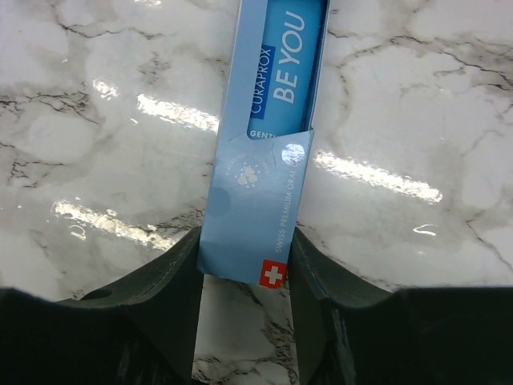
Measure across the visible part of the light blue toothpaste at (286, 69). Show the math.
Real span ≈ 2.2 cm
Endpoints: (259, 65), (311, 73)
Apparent span = sqrt((311 - 259)^2 + (73 - 65)^2) = 53 px
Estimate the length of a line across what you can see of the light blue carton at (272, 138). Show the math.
Real span ≈ 3.6 cm
Endpoints: (219, 130), (310, 145)
Apparent span = sqrt((310 - 219)^2 + (145 - 130)^2) = 92 px
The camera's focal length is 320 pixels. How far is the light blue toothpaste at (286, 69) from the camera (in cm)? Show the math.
Distance from the camera = focal length * real span / apparent span = 320 * 2.2 / 53 = 13.3 cm
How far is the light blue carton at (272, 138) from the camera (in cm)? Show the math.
Distance from the camera = focal length * real span / apparent span = 320 * 3.6 / 92 = 12.5 cm
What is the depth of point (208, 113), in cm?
15.9
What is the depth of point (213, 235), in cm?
12.5
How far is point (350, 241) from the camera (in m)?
0.156
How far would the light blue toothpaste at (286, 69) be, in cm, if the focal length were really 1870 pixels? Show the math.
Distance from the camera = focal length * real span / apparent span = 1870 * 2.2 / 53 = 77.6 cm
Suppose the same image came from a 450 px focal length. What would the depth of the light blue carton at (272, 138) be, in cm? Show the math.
Distance from the camera = focal length * real span / apparent span = 450 * 3.6 / 92 = 17.6 cm
